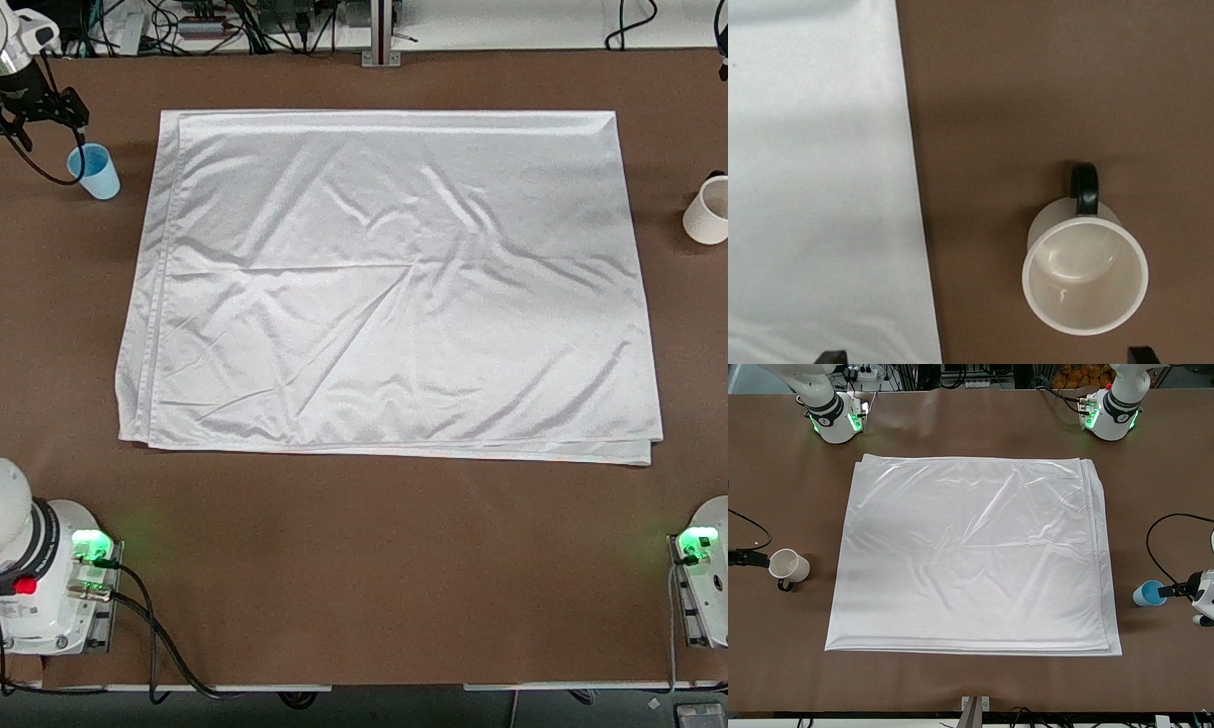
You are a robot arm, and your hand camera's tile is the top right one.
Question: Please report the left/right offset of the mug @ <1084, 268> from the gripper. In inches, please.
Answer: 2.9 inches right

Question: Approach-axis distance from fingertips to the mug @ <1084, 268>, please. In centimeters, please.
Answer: roughly 27.5 centimeters

